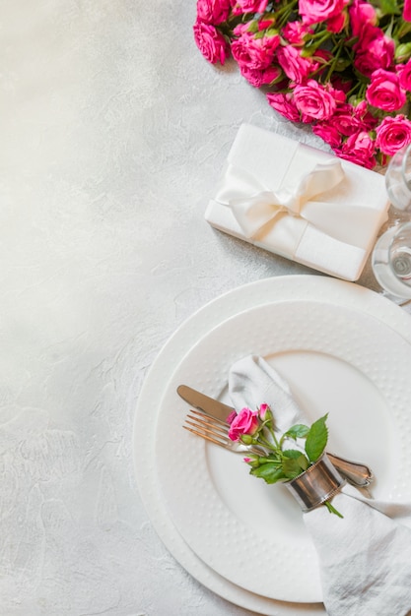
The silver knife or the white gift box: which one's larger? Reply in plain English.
Physically, out of the white gift box and the silver knife, the larger is the silver knife.
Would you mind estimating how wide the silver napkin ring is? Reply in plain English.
Side to side, the width of the silver napkin ring is about 4.3 centimetres.
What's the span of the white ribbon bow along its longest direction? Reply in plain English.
The estimate for the length of the white ribbon bow is 14.2 centimetres.
